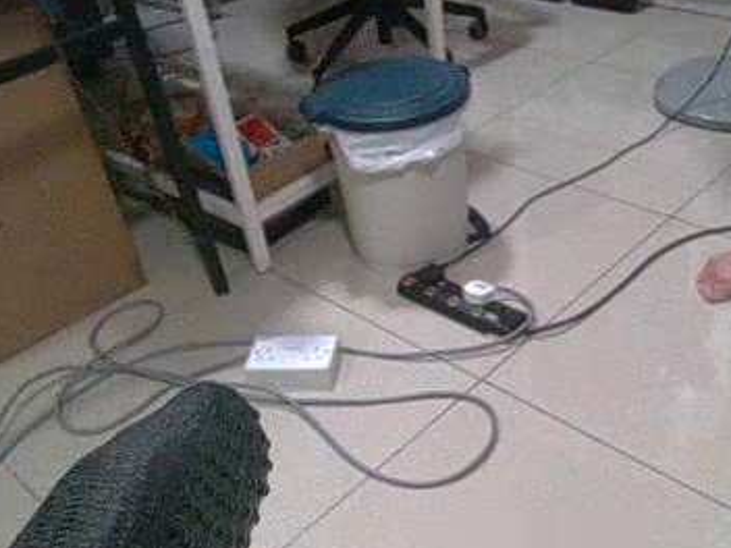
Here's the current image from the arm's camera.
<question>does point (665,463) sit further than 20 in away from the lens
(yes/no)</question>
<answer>Yes.</answer>
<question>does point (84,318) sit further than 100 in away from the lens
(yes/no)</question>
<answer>No.</answer>
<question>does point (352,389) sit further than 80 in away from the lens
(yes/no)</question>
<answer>No.</answer>
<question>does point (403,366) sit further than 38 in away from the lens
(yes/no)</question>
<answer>Yes.</answer>
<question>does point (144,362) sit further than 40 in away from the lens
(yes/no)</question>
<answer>Yes.</answer>
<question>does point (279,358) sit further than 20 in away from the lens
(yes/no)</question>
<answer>Yes.</answer>
